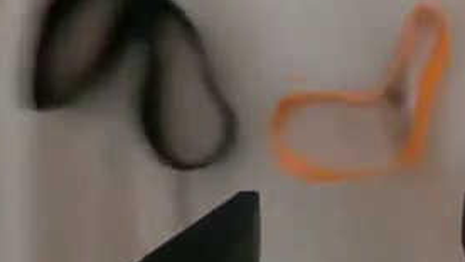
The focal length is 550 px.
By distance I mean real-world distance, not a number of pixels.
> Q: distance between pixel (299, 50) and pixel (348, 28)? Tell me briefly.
About 1.7 centimetres, straight-line.
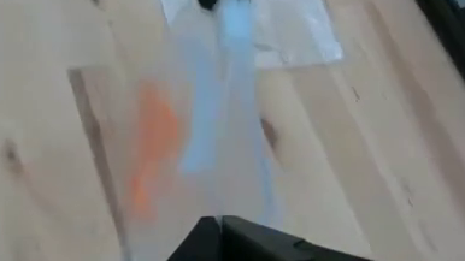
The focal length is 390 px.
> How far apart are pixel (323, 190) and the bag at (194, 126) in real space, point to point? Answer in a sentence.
I'd say 11.0 centimetres.
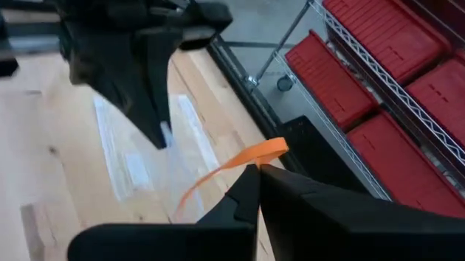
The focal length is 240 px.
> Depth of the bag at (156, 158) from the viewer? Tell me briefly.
About 33.8 centimetres from the camera.
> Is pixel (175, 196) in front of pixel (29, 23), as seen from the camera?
No.
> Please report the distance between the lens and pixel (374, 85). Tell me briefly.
Around 113.7 centimetres.
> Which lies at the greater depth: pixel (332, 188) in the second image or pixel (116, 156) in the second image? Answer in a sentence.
That would be pixel (332, 188) in the second image.
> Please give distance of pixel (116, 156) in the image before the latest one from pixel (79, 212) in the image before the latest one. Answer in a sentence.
It's about 4.6 centimetres.
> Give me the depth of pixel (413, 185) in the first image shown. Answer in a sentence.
It's about 16.0 centimetres away.
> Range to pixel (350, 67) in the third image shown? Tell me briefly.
Depth: 123.1 centimetres.
